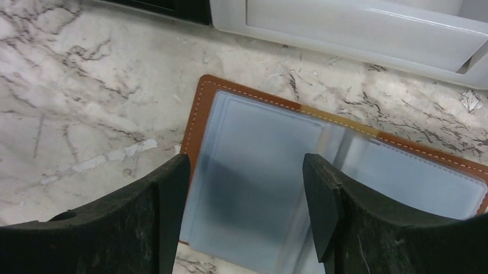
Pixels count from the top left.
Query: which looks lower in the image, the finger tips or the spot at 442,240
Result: the spot at 442,240
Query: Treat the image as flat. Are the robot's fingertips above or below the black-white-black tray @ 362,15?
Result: below
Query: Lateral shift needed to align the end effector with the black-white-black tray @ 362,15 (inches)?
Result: right: 1.8 inches
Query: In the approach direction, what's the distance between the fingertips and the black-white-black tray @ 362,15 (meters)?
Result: 0.018 meters
